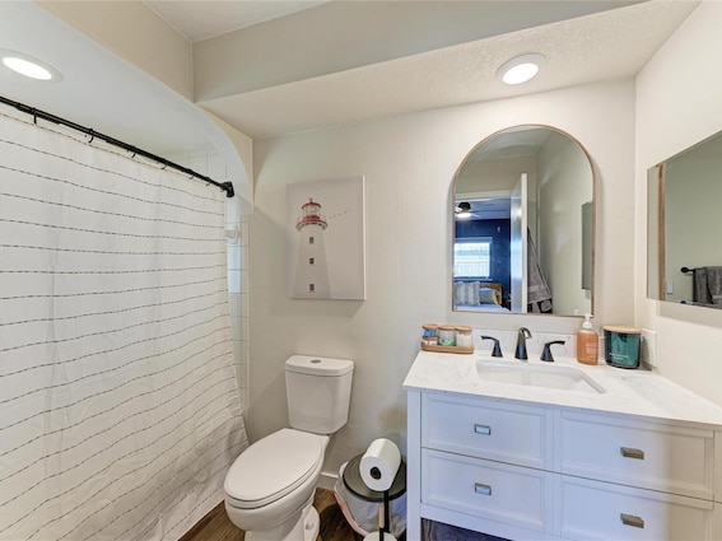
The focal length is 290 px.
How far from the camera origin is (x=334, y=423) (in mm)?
1571

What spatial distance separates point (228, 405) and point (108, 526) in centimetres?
66

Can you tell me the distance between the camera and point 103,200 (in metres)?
1.16

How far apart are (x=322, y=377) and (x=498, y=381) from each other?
869 millimetres

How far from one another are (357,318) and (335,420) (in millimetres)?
548

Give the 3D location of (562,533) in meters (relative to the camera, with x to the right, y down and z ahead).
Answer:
(0.64, 0.84, 0.92)

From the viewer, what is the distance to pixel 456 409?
1028mm

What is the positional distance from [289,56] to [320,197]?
664 millimetres

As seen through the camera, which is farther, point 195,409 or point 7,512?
point 195,409

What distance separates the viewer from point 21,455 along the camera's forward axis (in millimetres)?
940

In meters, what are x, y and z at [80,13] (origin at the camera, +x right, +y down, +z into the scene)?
(-0.95, -0.87, 1.02)

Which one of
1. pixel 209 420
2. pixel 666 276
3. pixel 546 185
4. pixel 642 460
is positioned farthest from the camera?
pixel 209 420

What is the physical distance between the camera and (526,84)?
128 centimetres

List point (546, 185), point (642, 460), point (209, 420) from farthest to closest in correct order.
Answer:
1. point (209, 420)
2. point (546, 185)
3. point (642, 460)

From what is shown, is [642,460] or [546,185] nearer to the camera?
[642,460]

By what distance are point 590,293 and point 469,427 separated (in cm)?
84

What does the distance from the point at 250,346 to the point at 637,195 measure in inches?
85.5

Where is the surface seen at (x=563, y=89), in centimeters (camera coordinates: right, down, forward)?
(92, -82, 132)

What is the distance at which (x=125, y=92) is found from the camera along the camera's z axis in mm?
1394

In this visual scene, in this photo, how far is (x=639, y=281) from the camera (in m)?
1.21

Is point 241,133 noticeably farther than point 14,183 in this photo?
Yes

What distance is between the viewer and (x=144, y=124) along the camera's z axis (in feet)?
5.76

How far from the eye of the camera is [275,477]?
119 cm
